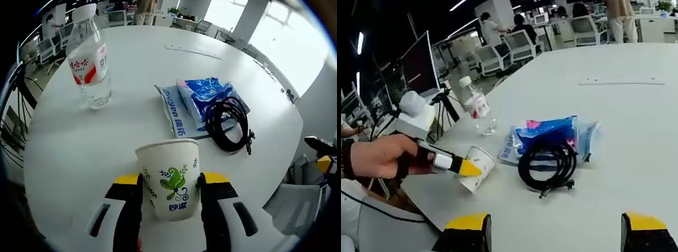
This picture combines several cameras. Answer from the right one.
### In terms of distance from the camera, by what margin does the point at 558,113 exceed the point at 601,178?
About 20.8 centimeters.

### In terms of distance from the camera, by what margin does the point at 577,56 exceed the point at 677,167?
About 66.5 centimeters.

### In terms of distance from the camera, by what margin does the point at 463,26 exceed the point at 640,10?
About 284.8 centimeters.

### In terms of distance from the camera, by what margin does the point at 633,17 exceed the thin strip at pixel 621,82?
About 130.2 centimeters.

